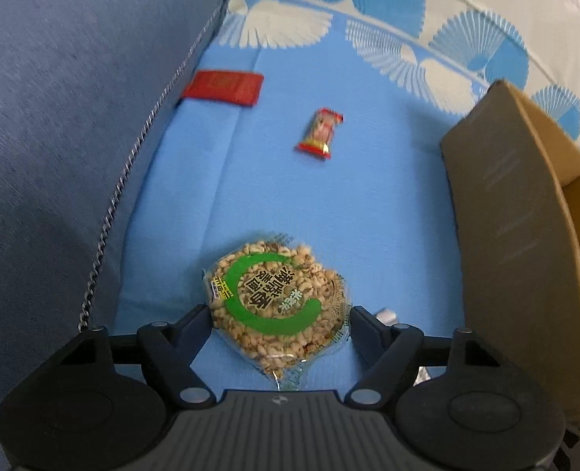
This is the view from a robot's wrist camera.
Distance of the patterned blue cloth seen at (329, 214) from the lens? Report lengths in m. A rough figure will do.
0.24 m
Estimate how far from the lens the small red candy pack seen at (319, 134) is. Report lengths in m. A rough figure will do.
0.26 m
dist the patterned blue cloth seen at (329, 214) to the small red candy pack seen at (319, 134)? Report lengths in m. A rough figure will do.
0.08 m
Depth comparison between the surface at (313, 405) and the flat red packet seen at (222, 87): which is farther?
the flat red packet seen at (222, 87)
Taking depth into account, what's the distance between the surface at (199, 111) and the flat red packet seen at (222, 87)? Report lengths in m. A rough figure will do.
0.04 m
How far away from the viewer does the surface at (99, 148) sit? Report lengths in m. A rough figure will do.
0.13 m
